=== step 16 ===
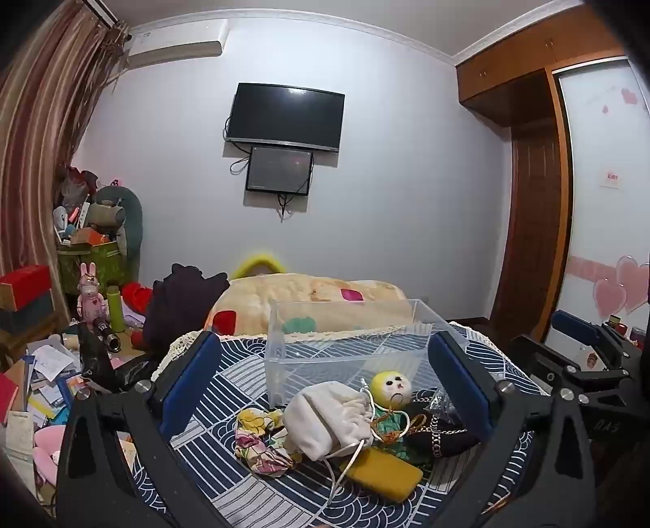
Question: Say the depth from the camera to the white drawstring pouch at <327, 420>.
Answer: Somewhere near 172 millimetres.

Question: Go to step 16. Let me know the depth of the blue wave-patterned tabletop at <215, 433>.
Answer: Somewhere near 204 millimetres.

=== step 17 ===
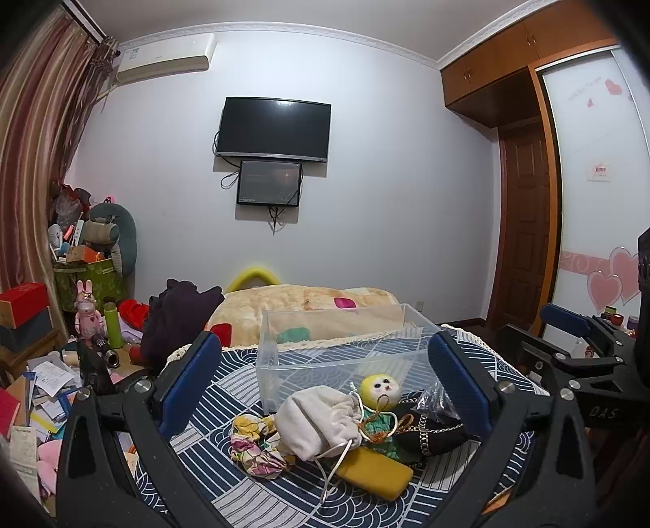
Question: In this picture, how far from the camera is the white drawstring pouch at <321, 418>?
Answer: Roughly 183 millimetres from the viewpoint.

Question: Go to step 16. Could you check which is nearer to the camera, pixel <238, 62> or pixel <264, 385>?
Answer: The nearer one is pixel <264, 385>.

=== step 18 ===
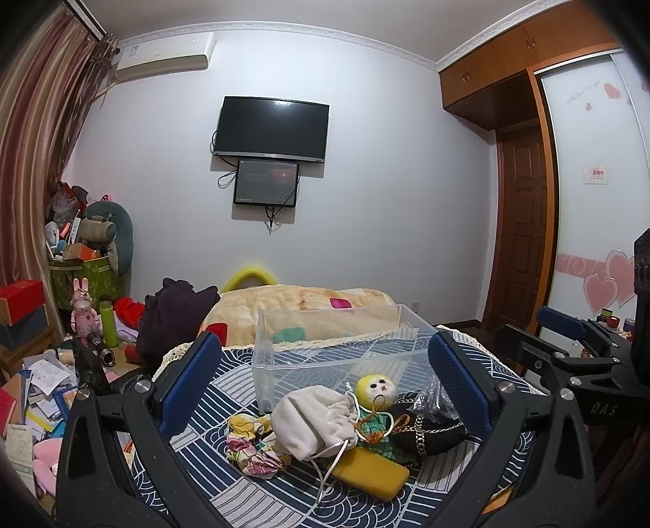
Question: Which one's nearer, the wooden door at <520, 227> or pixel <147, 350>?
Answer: Pixel <147, 350>, I think.

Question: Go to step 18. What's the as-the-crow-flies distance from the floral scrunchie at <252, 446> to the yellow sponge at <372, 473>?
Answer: Around 119 millimetres, point to point.

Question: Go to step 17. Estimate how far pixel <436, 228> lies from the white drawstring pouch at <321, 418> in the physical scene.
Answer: Around 1996 millimetres, point to point.

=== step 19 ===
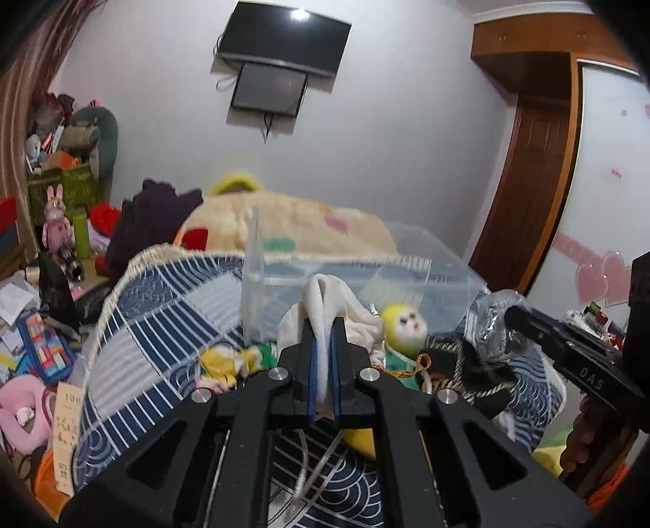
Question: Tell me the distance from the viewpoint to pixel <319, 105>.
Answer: It's 1332 millimetres away.

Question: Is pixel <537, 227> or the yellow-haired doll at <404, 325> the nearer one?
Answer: The yellow-haired doll at <404, 325> is closer.

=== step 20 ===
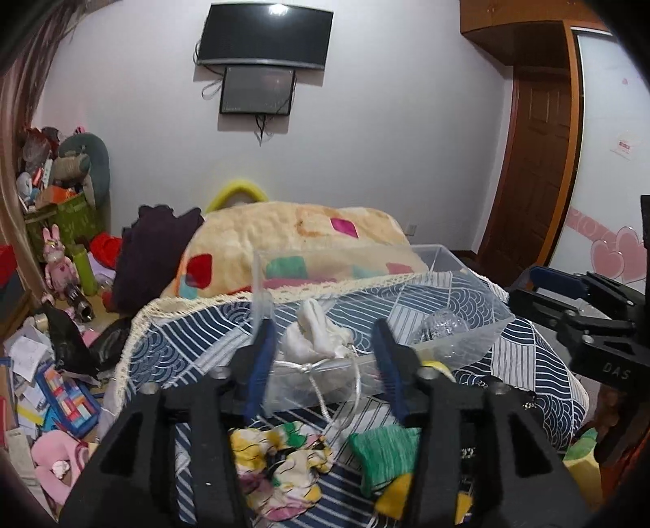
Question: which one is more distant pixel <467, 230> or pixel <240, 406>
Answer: Pixel <467, 230> is farther.

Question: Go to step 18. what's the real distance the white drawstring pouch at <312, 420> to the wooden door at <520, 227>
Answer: roughly 2391 millimetres

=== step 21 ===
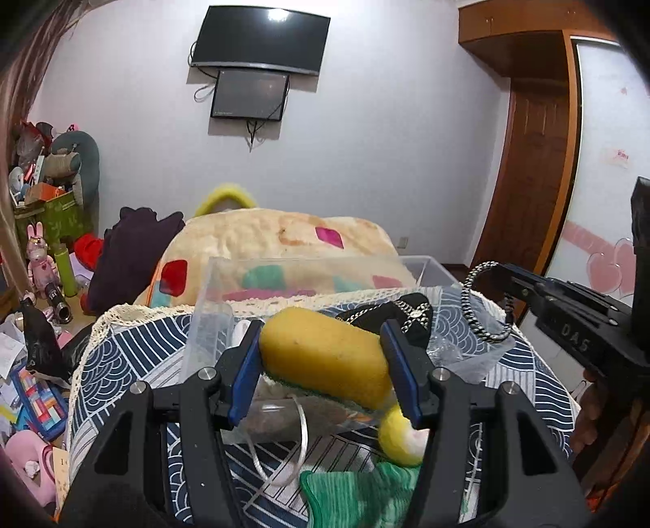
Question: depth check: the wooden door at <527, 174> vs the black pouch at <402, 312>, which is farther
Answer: The wooden door is further.

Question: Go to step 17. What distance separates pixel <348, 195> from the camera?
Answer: It's 1696 millimetres away.

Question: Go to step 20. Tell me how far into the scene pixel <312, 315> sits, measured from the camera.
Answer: The camera is 192 millimetres from pixel <312, 315>.

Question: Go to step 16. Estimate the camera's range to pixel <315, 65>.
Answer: 1402 millimetres.

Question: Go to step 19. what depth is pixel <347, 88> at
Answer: Depth: 1311 millimetres.

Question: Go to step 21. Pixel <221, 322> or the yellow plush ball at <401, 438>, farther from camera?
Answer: My answer is pixel <221, 322>.

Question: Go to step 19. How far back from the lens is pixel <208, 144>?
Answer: That's 1269 millimetres.

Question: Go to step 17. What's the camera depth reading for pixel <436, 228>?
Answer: Roughly 1906 millimetres.

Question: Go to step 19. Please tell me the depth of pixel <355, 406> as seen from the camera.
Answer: Pixel <355, 406> sits about 69 millimetres away.

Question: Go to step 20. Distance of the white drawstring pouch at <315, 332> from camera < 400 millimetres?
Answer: Yes.

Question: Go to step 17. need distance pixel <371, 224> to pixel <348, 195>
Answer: Close to 272 millimetres.

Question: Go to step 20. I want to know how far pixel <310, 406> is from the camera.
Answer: The depth is 198 millimetres.

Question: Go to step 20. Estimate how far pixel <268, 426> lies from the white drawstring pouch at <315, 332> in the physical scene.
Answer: I get 98 millimetres.

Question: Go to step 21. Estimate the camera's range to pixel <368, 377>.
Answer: 100 millimetres from the camera.

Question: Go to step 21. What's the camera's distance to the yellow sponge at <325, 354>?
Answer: I'd estimate 102 millimetres.

